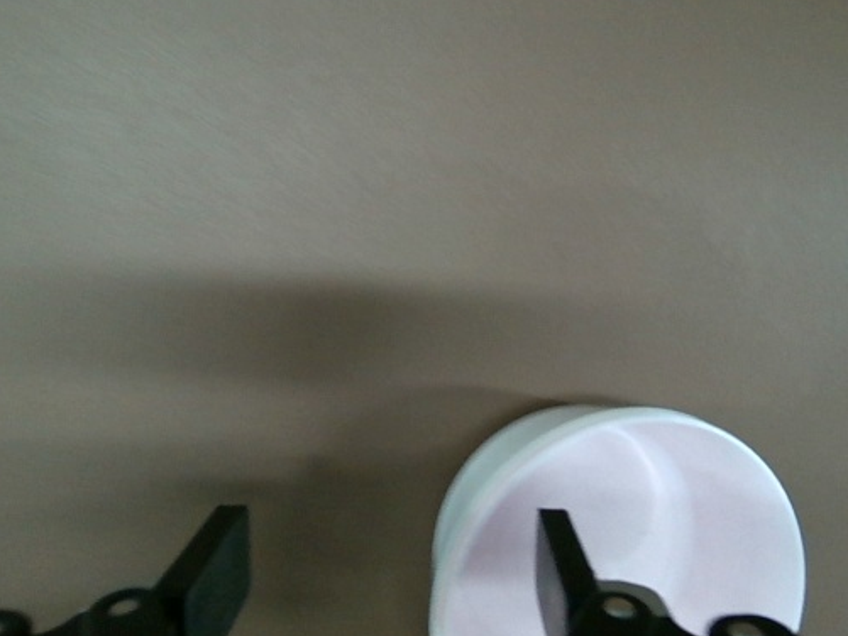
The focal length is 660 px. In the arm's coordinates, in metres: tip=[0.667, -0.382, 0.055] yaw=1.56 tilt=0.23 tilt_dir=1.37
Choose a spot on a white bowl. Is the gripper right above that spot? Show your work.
White bowl: pixel (682, 515)
Spot straight below the gripper: (361, 445)
Offset right in the image ≈ 0.110 m
Offset up in the image ≈ -0.030 m
Image right, in the arm's axes = (cos(yaw), sin(yaw)) = (cos(1.56), sin(1.56)) = (0.011, 1.000)
Image up, in the arm's axes = (-sin(yaw), cos(yaw)) = (-1.000, 0.011)
Move = offset right × image right + offset up × image up = 0.110 × (0.011, 1.000) + (-0.030) × (-1.000, 0.011) = (0.031, 0.110) m
New position = tip + move = (0.667, -0.382) + (0.031, 0.110) = (0.698, -0.272) m
Distance to move = √(0.031² + 0.110²) = 0.114 m
Lined up (within 0.02 m)? 0.114 ≥ 0.02, so no
